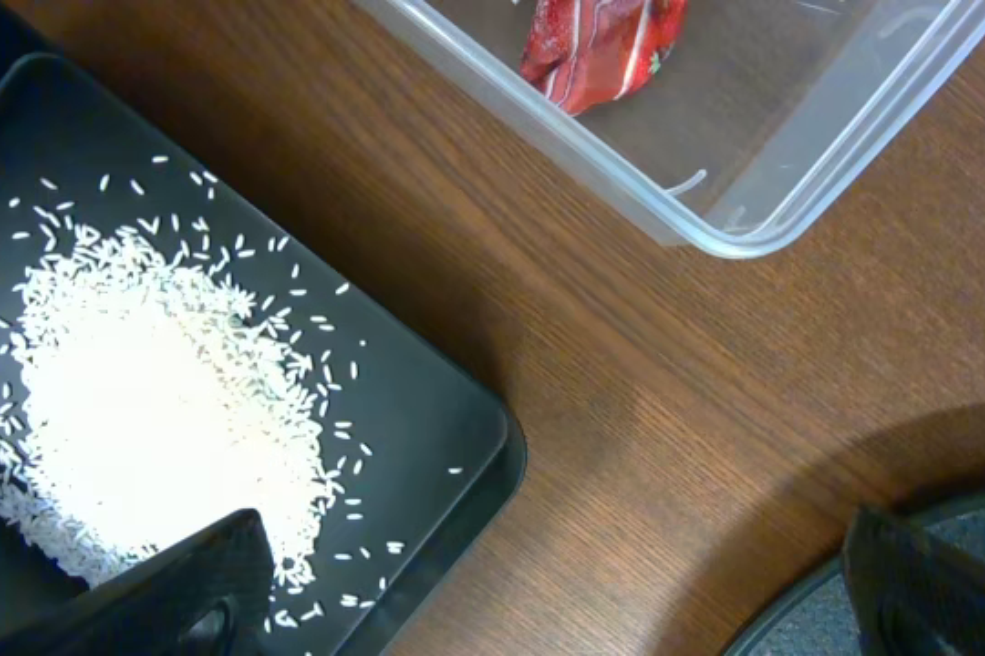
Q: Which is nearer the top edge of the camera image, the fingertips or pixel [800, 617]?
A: the fingertips
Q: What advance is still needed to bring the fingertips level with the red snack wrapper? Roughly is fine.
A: ~7 inches
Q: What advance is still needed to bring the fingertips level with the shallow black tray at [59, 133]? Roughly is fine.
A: ~7 inches
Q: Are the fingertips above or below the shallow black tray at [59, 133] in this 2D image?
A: below
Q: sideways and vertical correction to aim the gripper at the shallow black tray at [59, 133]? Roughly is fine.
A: 8 inches to the left, 2 inches up
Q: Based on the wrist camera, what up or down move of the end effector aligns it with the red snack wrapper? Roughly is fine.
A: 3 inches up
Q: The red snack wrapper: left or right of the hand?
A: right
